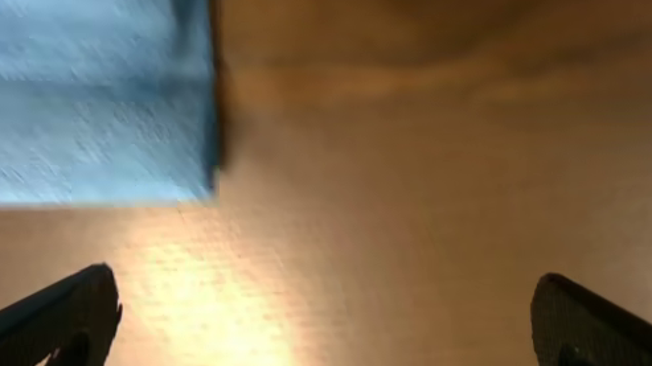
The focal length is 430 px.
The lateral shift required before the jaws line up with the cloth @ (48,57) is 9.7 centimeters left.
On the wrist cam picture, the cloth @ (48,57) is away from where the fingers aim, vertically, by 3.8 centimeters up.
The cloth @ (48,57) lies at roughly 15.1 centimeters from the camera.
